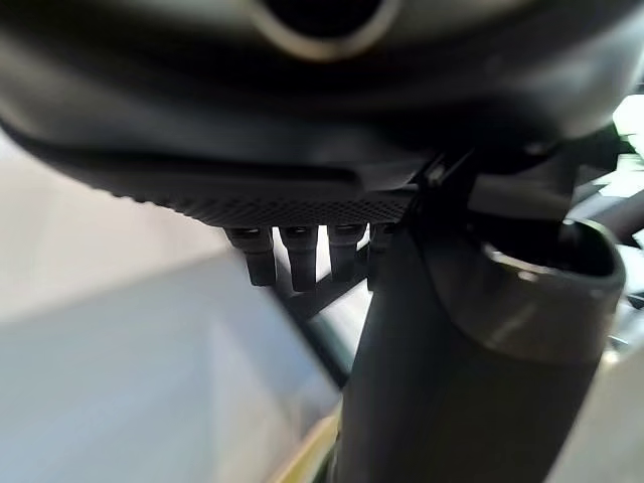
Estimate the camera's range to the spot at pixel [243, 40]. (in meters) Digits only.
0.044

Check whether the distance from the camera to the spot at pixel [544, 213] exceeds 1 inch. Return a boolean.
True

